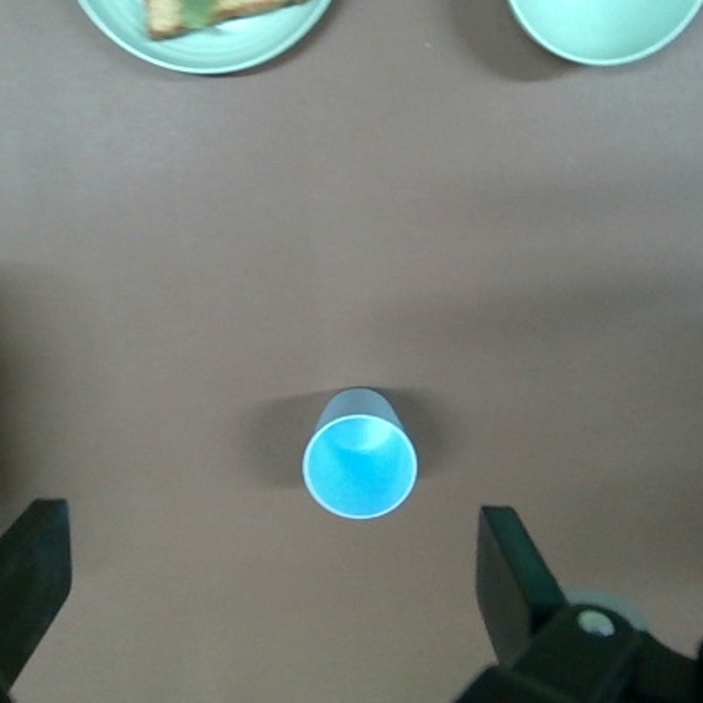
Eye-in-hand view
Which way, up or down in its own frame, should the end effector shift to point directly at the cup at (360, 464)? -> Go down.
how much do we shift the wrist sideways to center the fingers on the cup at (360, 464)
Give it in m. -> Roughly 0.042 m right.
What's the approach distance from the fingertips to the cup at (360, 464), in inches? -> Approx. 14.5 in.
